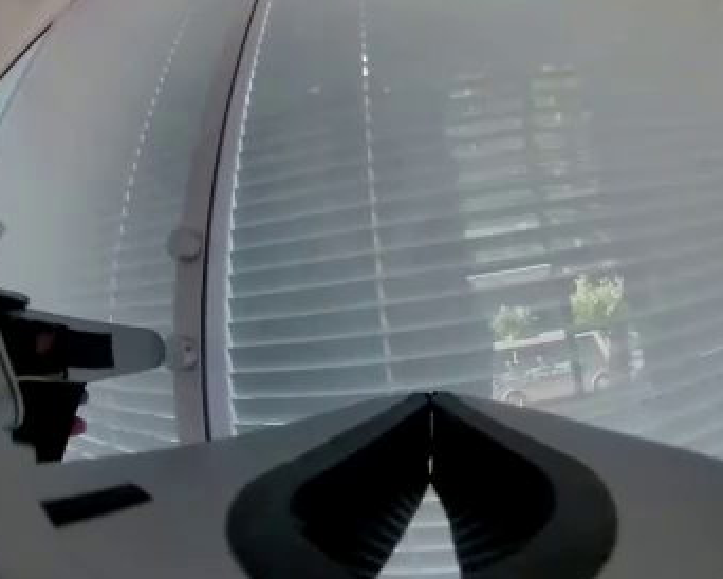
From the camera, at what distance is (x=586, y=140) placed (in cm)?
23.7

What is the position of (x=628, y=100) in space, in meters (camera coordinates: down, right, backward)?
(-0.198, 0.279, -0.227)

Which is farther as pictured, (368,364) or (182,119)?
(182,119)

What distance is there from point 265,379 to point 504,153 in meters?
0.302

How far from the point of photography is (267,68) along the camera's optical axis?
36.3 cm

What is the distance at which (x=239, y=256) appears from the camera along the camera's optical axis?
12.49 inches

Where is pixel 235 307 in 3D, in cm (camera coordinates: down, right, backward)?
(1.9, -12.1, -30.9)

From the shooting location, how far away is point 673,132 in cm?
20.8

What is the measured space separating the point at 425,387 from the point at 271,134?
0.308 meters

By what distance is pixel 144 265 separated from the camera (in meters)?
0.358

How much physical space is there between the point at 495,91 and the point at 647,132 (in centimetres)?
17.0

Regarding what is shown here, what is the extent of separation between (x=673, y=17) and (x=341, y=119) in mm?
502

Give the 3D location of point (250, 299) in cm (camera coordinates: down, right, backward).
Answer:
(1.0, -10.6, -30.7)

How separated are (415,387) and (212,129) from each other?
0.370m

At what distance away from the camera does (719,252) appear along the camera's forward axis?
0.598 ft

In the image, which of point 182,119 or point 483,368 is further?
point 182,119

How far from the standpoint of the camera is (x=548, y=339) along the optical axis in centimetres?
22.8

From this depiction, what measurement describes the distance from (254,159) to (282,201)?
0.070 metres

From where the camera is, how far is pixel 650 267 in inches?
8.13

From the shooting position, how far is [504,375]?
0.234 meters
